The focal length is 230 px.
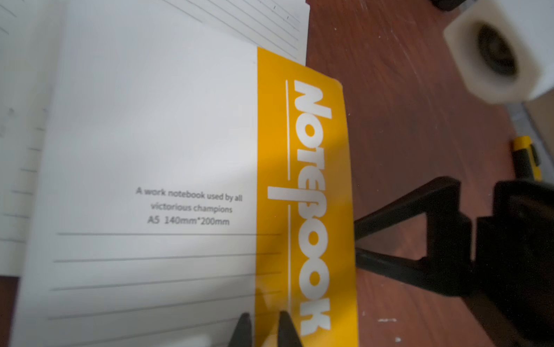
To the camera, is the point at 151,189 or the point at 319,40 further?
the point at 319,40

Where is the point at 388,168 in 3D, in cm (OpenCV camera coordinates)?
(9.7, -0.4, 21.0)

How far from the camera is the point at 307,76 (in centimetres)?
14.7

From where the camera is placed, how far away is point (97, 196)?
86 millimetres

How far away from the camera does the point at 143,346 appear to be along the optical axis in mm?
85

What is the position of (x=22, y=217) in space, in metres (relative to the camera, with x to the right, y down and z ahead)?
(-0.090, 0.015, 0.078)

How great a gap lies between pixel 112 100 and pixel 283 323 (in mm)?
106

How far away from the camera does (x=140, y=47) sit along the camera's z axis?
0.11 meters

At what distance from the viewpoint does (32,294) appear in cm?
7.4

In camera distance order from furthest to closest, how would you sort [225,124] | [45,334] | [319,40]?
[319,40] → [225,124] → [45,334]

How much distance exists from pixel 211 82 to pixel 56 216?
0.08m

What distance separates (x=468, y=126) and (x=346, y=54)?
8.49 inches

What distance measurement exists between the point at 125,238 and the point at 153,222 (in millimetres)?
11

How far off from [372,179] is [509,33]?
0.445ft

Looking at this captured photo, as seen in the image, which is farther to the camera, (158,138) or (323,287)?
(323,287)

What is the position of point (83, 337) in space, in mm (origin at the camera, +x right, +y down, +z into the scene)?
(-69, 55, 78)

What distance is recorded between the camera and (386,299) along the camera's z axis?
0.17 m

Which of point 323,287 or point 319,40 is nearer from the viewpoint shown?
point 323,287

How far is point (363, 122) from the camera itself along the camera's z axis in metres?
0.21

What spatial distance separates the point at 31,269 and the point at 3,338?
0.02m

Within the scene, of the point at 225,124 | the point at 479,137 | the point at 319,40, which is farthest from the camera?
the point at 479,137

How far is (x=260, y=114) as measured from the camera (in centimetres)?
12.9

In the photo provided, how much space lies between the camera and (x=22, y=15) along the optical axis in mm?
93
